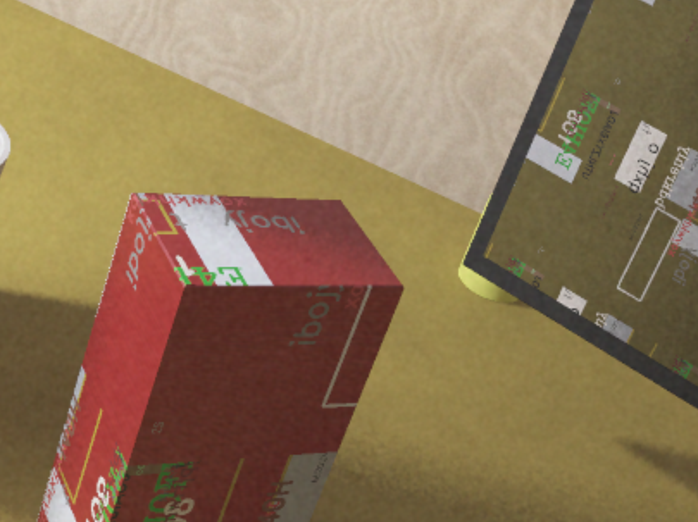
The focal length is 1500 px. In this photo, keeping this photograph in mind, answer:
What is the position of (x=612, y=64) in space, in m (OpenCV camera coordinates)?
(0.125, -0.093, 0.711)

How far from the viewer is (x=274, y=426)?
599 mm

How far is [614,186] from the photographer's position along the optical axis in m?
0.73

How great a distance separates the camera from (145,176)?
3.086ft

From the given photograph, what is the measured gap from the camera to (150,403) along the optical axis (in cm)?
56.2

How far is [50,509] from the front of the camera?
64.8cm

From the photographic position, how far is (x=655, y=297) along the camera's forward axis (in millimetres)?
736

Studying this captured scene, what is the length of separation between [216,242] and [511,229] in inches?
9.50

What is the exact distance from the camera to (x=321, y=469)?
0.63 meters

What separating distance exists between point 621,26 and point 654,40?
0.02 metres

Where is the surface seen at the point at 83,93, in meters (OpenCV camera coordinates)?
(-0.176, -0.111, 1.005)

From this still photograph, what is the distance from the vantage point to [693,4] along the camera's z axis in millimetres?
681

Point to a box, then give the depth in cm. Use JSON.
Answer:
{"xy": [211, 400], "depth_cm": 57.5}
